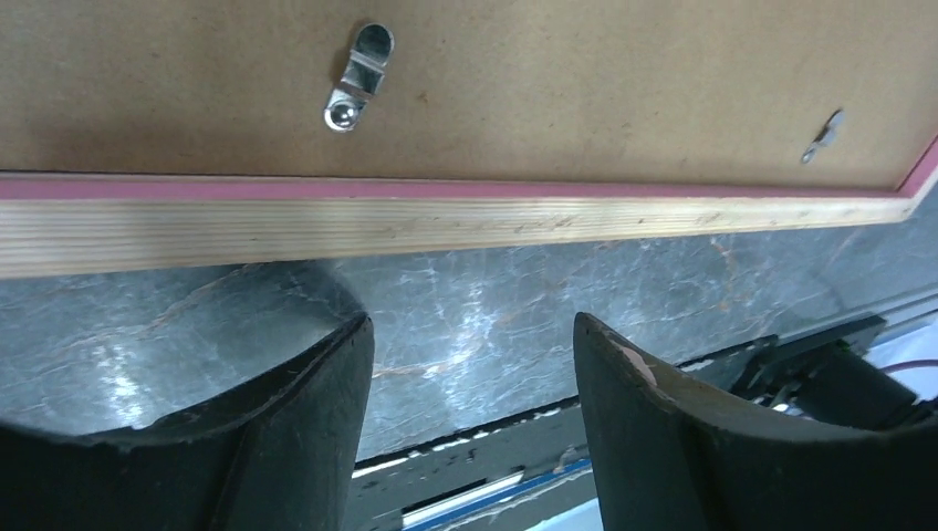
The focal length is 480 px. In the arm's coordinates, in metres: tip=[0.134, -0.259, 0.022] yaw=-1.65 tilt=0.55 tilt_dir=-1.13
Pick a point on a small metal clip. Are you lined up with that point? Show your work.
Small metal clip: at (363, 76)
Spot straight below the gripper: (447, 298)
Gap right in the picture: about -0.021 m
Gap up in the picture: about 0.076 m
Picture right, in the arm's axes = (cos(yaw), sin(yaw)) = (cos(-1.65), sin(-1.65)) = (-0.079, -0.997)
Picture up, in the arm's axes = (-sin(yaw), cos(yaw)) = (0.997, -0.079)
Move = gap right * picture right + gap up * picture up = -0.021 * (-0.079, -0.997) + 0.076 * (0.997, -0.079) = (0.077, 0.015) m
Goal = tip + move = (0.134, -0.259) + (0.077, 0.015) = (0.211, -0.244) m
Distance to move = sqrt(0.077^2 + 0.015^2) = 0.078 m
Lined up (within 0.02 m)? 0.078 >= 0.02, so no
